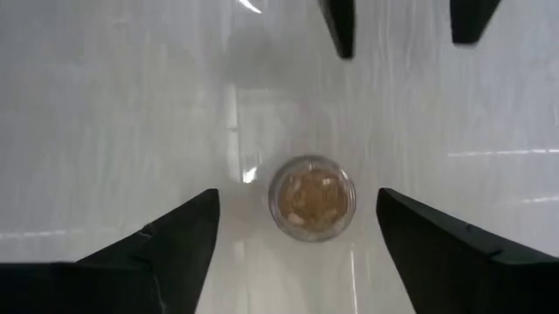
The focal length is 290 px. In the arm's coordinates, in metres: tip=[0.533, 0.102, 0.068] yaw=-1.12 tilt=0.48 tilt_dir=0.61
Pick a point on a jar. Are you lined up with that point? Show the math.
Jar: pixel (312, 198)
Going straight down, the gripper lands at: (305, 203)
Offset right in the image ≈ 0.003 m
Offset up in the image ≈ 0.002 m
Image right, in the arm's axes = (cos(yaw), sin(yaw)) = (cos(-1.12), sin(-1.12)) = (0.436, -0.900)
Image up, in the arm's axes = (-sin(yaw), cos(yaw)) = (0.900, 0.436)
Move = offset right · image right + offset up · image up = 0.003 · (0.436, -0.900) + 0.002 · (0.900, 0.436) = (0.003, -0.002) m
Goal = tip + move = (0.533, 0.102) + (0.003, -0.002) = (0.536, 0.100) m
Distance to move = √(0.003² + (-0.002)²) = 0.004 m
Lined up (within 0.02 m)? 0.004 < 0.02, so yes
